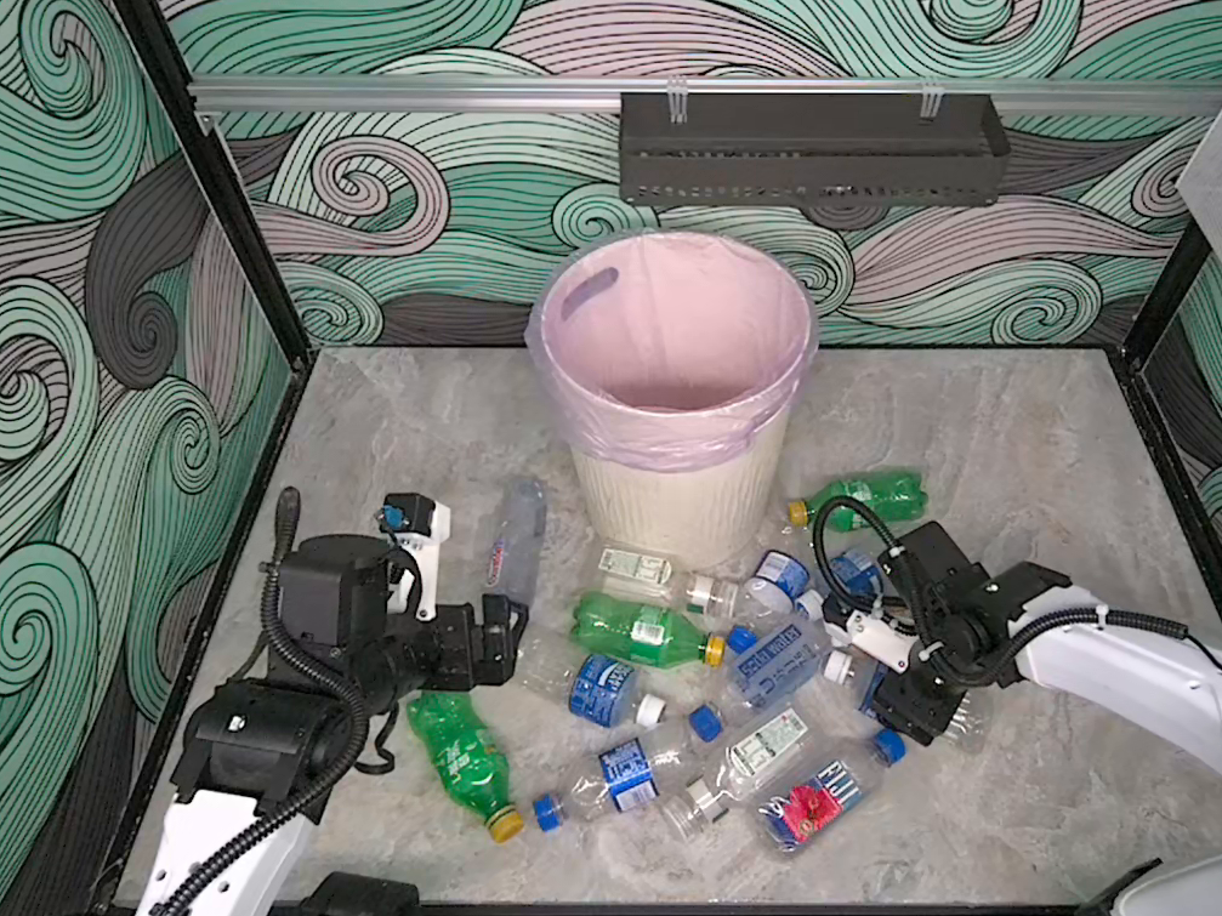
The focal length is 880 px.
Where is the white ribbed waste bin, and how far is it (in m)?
(664, 519), 0.918 m
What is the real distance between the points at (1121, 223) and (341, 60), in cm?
95.9
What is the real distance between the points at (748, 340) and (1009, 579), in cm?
41.5
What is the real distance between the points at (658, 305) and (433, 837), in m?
0.584
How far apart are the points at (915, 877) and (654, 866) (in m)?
0.239
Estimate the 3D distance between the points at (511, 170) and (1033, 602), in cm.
76.4
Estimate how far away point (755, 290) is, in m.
0.936
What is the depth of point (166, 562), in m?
0.973
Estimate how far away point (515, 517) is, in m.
1.019
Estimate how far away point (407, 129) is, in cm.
102.2
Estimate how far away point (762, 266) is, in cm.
91.3
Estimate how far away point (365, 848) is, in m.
0.818
